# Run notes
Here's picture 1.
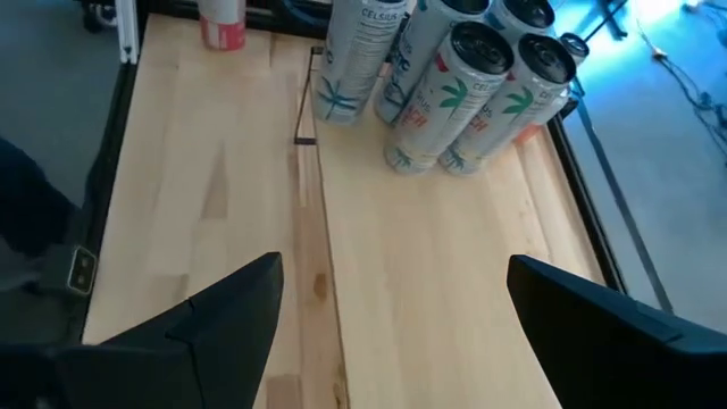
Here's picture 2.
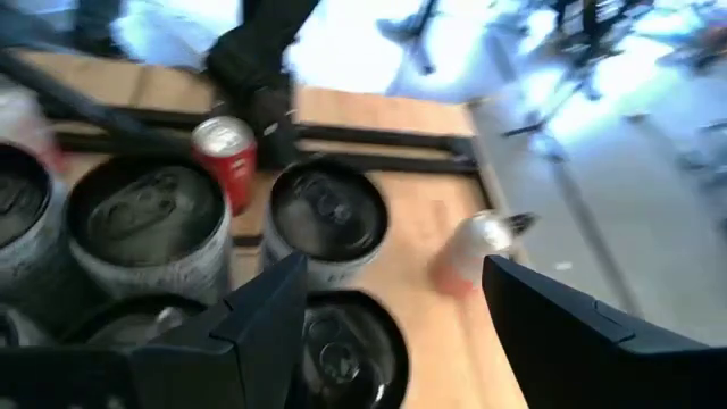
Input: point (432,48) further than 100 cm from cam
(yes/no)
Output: yes
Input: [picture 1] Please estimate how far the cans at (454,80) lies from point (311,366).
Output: 34.4 cm
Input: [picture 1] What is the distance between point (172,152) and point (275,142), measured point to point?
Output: 13.7 cm
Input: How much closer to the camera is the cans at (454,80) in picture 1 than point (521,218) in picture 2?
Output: 30.3 cm
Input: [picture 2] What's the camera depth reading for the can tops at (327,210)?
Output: 16.0 cm
